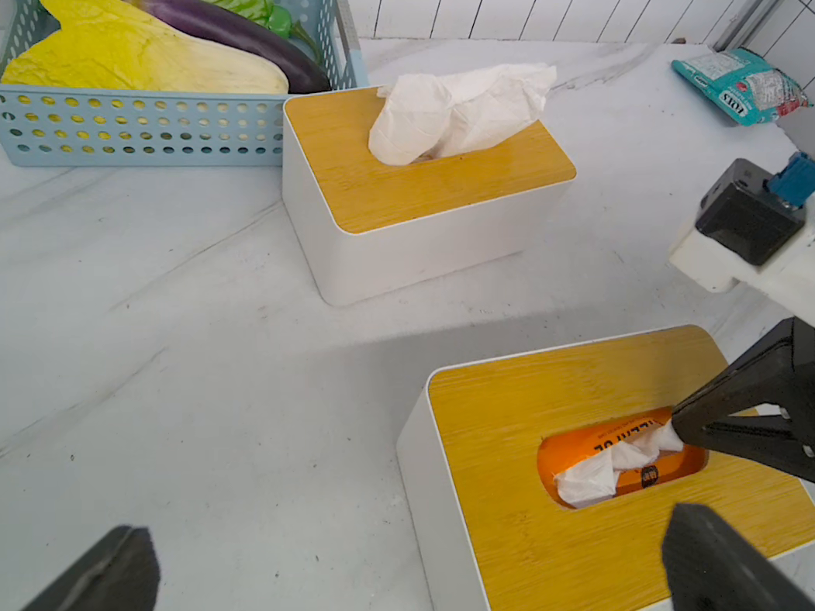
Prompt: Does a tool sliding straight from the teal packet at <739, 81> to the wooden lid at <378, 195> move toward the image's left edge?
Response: yes

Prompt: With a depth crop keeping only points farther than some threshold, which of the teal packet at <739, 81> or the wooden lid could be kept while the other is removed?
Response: the teal packet

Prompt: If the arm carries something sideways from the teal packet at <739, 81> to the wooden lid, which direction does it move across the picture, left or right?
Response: left

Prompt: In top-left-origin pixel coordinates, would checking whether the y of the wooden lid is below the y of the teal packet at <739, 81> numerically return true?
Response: no

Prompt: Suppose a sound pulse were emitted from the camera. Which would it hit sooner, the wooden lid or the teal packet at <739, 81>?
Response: the wooden lid

